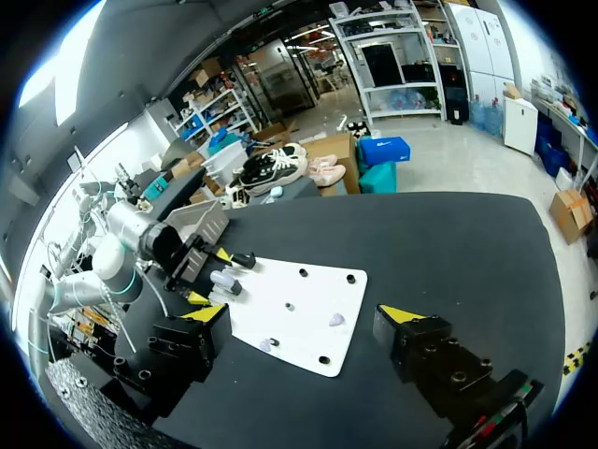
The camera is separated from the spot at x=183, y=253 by 34.3 centimeters.
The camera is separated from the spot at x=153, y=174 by 333.1 centimeters.
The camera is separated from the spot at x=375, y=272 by 27.9 centimeters.
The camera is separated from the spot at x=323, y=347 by 22.8 centimeters.
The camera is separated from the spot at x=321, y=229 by 38.3 centimeters.
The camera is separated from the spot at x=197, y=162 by 206.5 centimeters.
